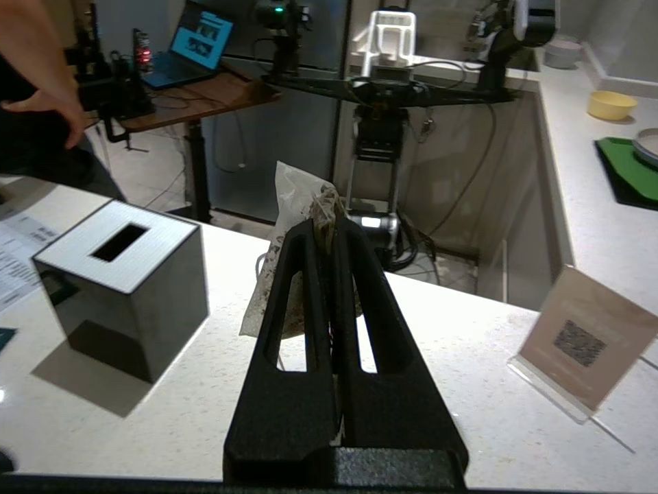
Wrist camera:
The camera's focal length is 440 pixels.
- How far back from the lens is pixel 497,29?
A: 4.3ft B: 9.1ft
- A
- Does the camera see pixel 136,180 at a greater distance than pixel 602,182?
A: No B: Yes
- B
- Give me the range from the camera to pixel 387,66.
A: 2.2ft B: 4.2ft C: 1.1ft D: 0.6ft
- B
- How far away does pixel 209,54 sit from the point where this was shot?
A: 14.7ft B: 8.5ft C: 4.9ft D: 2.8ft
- C
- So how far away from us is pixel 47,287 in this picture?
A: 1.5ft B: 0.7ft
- A
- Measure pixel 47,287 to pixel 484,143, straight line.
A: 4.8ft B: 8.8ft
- A
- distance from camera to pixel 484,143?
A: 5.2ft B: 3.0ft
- A
